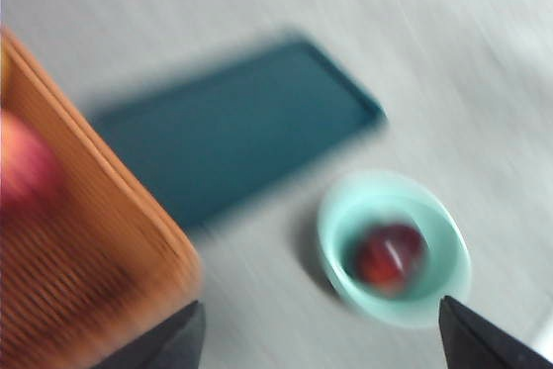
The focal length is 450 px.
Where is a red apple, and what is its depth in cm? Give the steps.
Pixel: (392, 249)
Edge pixels: (371, 285), (407, 225)
Apparent size = sqrt((407 - 371)^2 + (285 - 225)^2) = 70 px
Real size: about 5.7 cm
Distance from the camera = focal length * real size / apparent size = 450 * 5.7 / 70 = 36.6 cm
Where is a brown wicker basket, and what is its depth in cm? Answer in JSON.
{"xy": [97, 269], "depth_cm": 32.6}
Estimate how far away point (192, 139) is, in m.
0.417
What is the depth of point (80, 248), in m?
0.330
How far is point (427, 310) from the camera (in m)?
0.353
